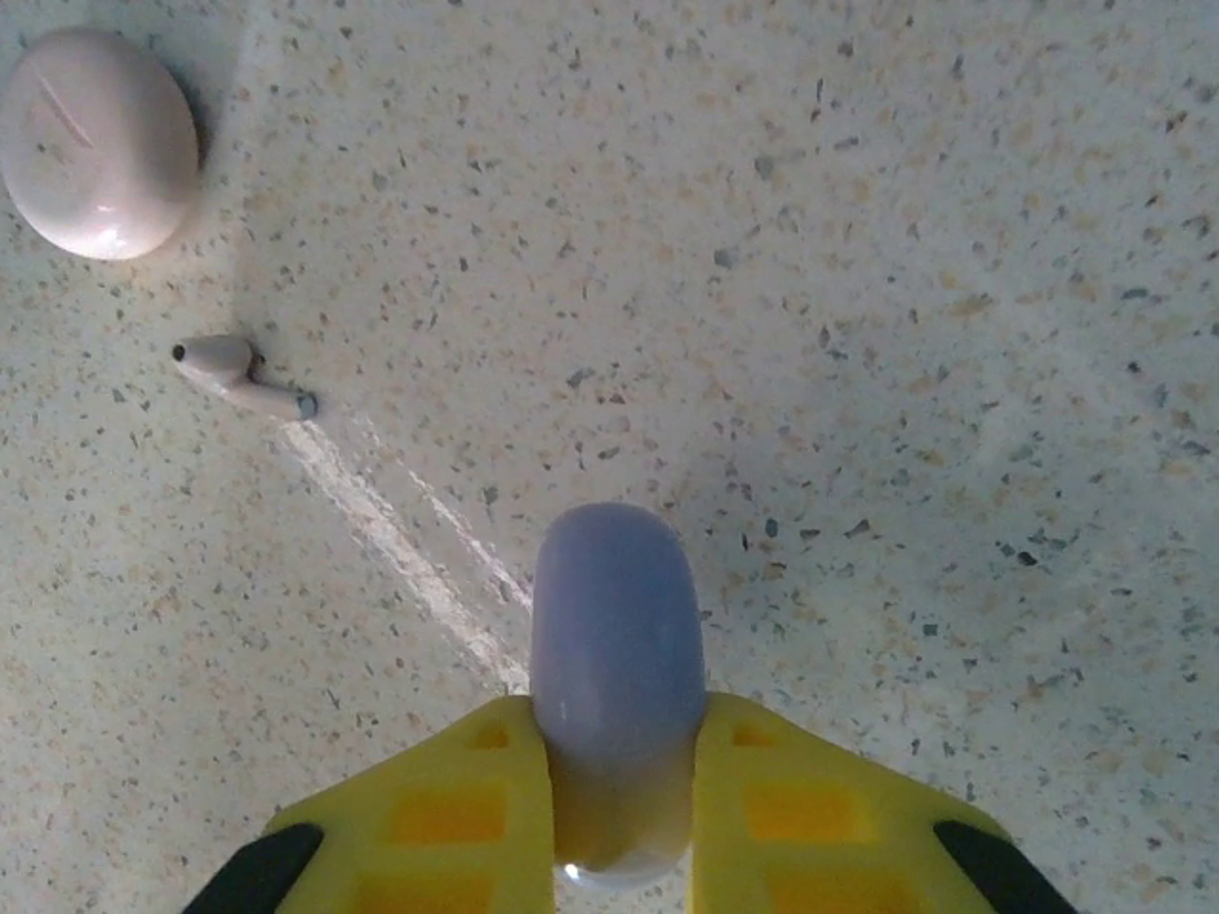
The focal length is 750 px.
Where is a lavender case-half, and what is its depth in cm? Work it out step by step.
Position in the image: (616, 648)
Endpoints: (532, 699), (705, 686)
Apparent span = sqrt((705 - 532)**2 + (699 - 686)**2) = 173 px
Actual span ~ 2.0 cm
Depth = focal length * actual span / apparent span = 750 * 2.0 / 173 = 8.7 cm
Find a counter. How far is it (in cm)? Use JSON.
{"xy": [953, 286], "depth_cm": 12.6}
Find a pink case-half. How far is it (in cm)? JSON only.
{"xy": [99, 143], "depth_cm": 15.7}
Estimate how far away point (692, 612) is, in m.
0.089
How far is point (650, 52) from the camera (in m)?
0.138
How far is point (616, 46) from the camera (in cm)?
14.0
